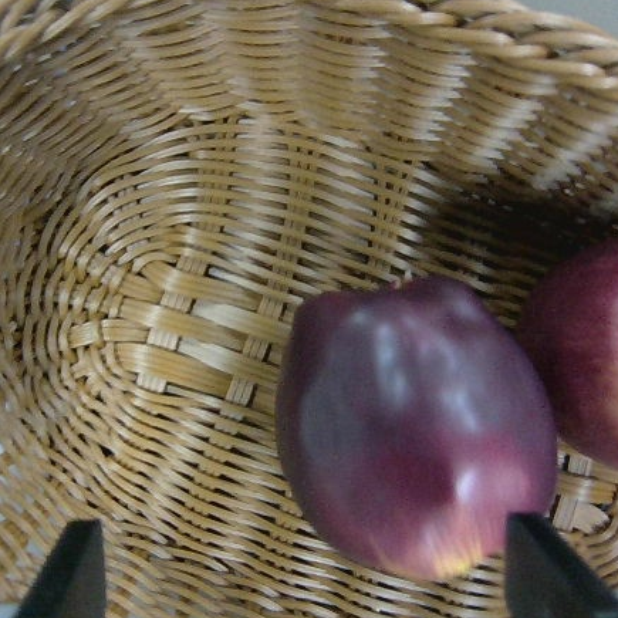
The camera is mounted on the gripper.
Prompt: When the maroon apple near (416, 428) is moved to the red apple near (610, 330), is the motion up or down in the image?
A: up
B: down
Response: A

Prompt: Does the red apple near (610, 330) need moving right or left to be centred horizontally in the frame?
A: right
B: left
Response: B

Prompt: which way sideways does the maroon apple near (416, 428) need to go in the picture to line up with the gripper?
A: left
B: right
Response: A

